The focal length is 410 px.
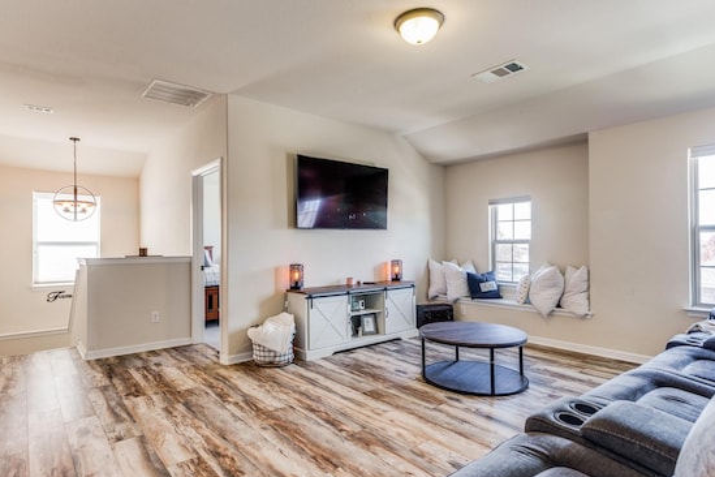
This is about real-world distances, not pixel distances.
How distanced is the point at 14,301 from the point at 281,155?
494 centimetres

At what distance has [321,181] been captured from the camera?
4746mm

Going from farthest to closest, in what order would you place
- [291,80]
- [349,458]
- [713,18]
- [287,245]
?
[287,245], [291,80], [713,18], [349,458]

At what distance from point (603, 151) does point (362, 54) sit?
9.36 ft

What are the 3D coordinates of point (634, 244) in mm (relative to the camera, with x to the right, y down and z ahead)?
(2763, 58, 4228)

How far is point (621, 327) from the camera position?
432cm

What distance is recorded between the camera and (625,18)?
2.81 meters

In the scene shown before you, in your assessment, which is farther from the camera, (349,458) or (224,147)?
(224,147)

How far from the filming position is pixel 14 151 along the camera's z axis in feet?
18.6

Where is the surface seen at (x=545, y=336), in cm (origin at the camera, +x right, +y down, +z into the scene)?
(217, 114, 489)

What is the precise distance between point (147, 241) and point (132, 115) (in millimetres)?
2716

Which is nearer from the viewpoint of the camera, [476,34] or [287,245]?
[476,34]

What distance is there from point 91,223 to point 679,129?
317 inches

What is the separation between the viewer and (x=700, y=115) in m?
3.88

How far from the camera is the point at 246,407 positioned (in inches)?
121

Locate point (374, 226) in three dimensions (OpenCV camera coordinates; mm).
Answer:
(210, -159, 5288)

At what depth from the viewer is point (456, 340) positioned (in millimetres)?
3307

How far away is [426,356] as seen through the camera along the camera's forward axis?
435cm

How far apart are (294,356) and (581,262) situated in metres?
3.45

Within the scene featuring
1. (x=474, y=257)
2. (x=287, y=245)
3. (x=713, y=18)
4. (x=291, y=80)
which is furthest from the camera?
(x=474, y=257)

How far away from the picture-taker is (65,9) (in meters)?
2.53

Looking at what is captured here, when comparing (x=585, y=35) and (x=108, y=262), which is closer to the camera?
(x=585, y=35)

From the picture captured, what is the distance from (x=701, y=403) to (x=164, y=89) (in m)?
4.44
